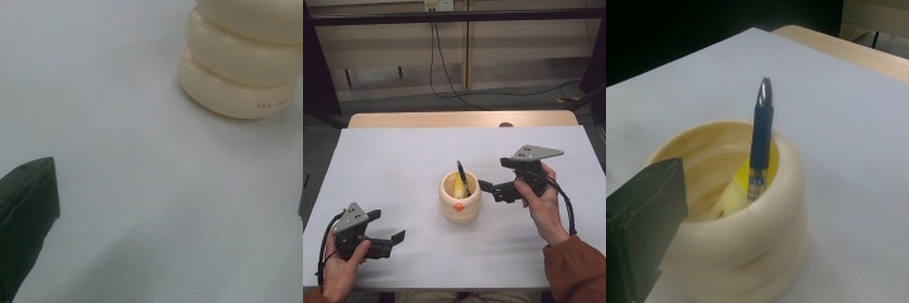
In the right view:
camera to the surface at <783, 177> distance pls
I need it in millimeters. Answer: 145
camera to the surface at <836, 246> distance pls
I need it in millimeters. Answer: 211
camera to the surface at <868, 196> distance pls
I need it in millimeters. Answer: 238
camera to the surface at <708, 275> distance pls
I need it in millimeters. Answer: 149
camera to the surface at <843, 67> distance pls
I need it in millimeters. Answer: 408
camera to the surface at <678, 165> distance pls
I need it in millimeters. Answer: 93
